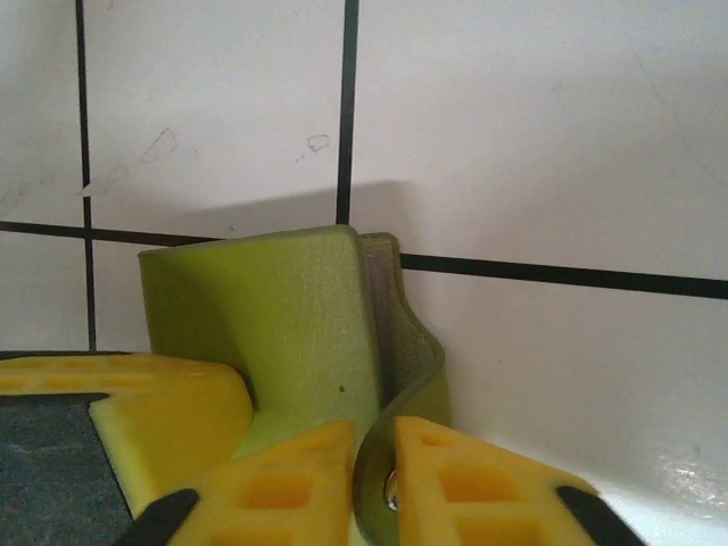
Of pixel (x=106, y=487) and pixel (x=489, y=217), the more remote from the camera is pixel (x=489, y=217).
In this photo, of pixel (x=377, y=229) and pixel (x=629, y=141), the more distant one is pixel (x=377, y=229).
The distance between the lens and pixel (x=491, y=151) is 0.105 metres.
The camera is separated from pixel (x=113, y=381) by 0.101 metres.
